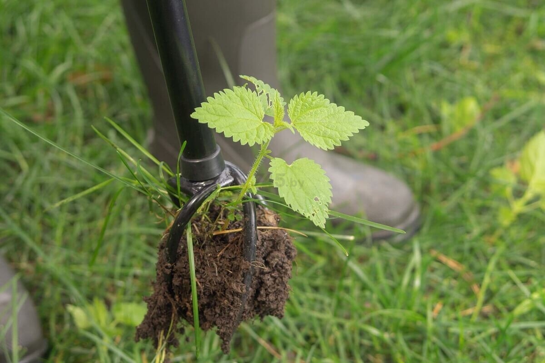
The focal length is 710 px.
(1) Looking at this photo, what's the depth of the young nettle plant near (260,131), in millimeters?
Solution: About 551 millimeters
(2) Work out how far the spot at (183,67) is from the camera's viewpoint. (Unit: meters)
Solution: About 0.564 meters
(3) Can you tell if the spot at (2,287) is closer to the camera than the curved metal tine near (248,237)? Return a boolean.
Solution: False
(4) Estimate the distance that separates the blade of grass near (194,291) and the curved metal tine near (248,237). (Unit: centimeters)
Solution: About 6.3 centimeters
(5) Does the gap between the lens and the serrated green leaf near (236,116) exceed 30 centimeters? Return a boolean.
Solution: True
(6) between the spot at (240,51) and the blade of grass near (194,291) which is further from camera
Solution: The spot at (240,51)
